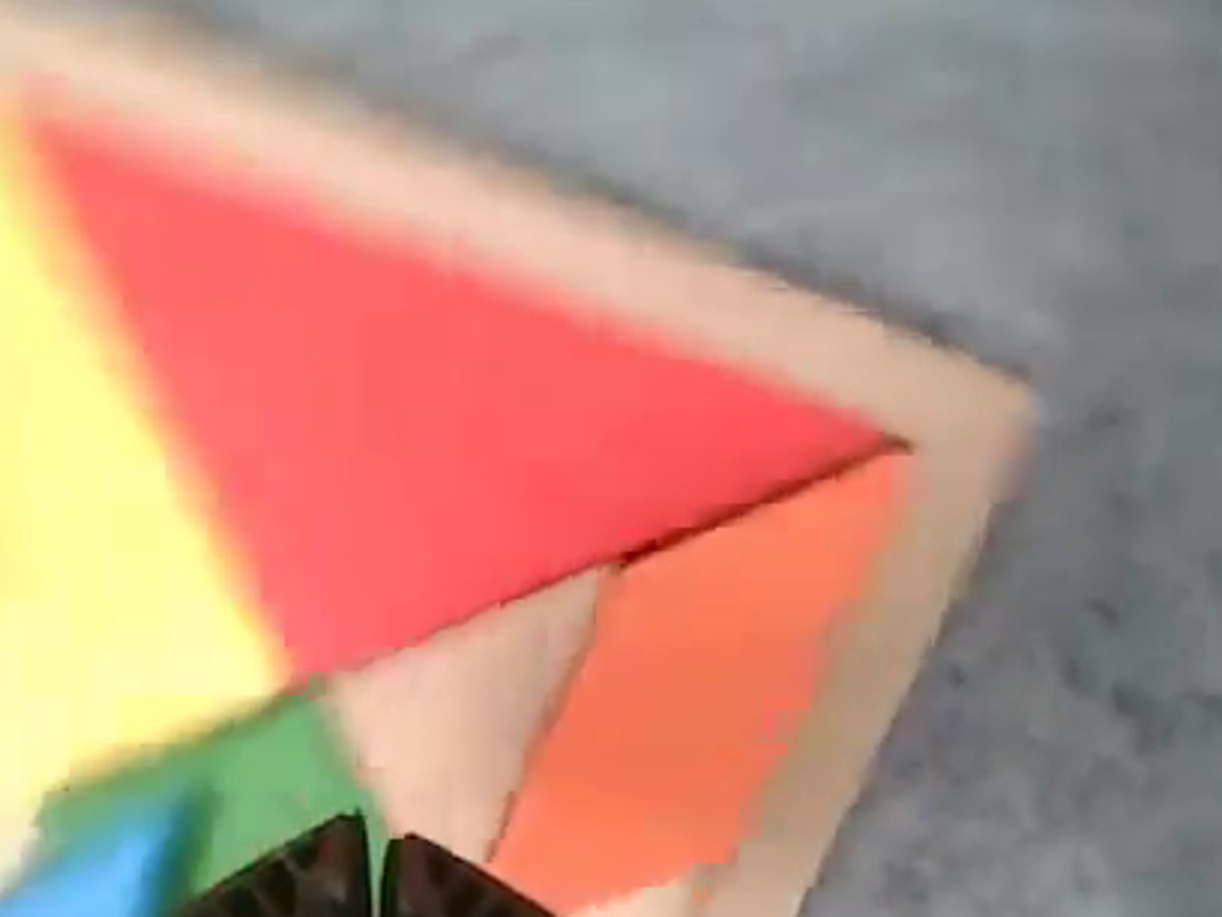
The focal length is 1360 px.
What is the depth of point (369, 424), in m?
0.14
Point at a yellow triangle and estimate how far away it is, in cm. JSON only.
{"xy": [37, 615], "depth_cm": 14.8}
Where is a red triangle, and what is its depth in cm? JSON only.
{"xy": [423, 439], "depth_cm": 14.2}
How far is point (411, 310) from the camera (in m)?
0.14
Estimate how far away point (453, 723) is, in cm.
15.1
